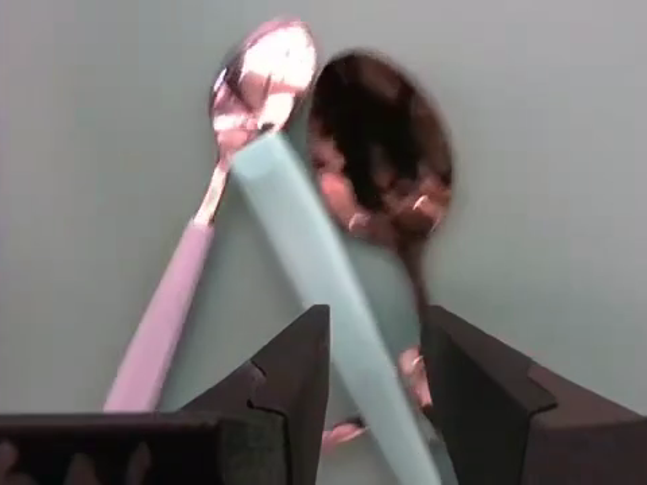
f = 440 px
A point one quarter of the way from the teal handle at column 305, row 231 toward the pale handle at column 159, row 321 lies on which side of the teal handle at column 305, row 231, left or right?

left

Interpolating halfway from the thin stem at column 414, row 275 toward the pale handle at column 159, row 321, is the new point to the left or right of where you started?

left

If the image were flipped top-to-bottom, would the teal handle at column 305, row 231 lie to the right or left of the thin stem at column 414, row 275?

left

